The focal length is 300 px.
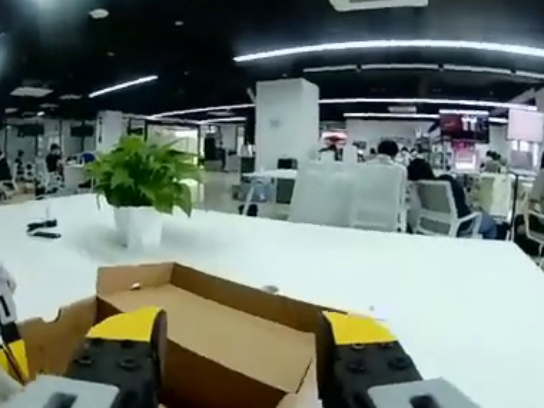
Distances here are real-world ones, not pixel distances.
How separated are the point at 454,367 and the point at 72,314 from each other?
20.65 inches

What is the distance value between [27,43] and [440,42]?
5.40 metres

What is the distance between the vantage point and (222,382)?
0.825 feet

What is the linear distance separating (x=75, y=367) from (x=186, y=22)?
12.011 ft

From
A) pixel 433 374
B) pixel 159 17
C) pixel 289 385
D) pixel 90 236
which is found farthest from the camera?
pixel 159 17

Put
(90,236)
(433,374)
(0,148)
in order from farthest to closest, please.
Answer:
(0,148) → (90,236) → (433,374)

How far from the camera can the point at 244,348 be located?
295mm

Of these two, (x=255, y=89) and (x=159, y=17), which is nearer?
(x=159, y=17)

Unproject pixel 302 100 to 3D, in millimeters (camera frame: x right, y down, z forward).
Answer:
(589, -1850, 5219)

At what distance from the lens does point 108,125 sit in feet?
16.60

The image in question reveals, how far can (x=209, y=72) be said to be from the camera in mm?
4649

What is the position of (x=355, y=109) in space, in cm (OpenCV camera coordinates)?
(160.4, -172.8, 529.7)

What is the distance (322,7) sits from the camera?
264.1 centimetres

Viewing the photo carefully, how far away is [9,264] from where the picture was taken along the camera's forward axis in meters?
0.55

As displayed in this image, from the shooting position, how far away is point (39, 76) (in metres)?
3.65

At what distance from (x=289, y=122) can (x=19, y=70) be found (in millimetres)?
4891

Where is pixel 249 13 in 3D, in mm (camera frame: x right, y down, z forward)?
(-186, -2062, 2796)

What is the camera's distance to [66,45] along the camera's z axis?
2885 millimetres

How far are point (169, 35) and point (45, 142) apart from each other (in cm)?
355.4

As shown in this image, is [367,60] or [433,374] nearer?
[433,374]

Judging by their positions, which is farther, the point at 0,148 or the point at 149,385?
the point at 0,148

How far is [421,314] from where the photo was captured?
48.6 cm

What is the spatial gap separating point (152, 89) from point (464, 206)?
526.7cm
